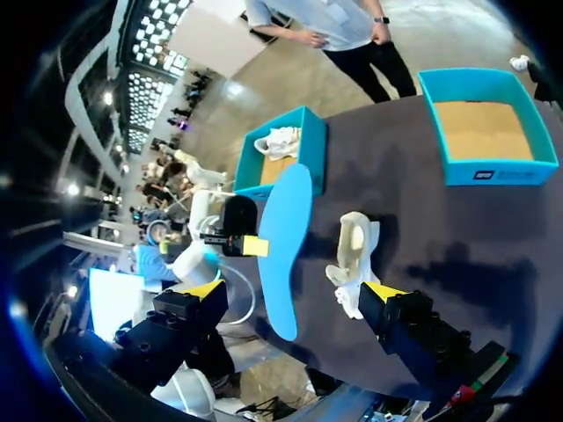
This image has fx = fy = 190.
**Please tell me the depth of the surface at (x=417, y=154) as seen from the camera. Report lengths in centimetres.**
Looks like 42.7 centimetres.

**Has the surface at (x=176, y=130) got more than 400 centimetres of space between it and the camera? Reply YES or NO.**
YES

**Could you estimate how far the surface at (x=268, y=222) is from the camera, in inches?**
The camera is 9.9 inches from the surface at (x=268, y=222).

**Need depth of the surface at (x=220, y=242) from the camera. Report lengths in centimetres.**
Close to 29.2 centimetres.

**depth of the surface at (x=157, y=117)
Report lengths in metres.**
I'd say 4.888 metres.

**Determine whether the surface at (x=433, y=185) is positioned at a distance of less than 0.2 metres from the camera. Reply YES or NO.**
NO

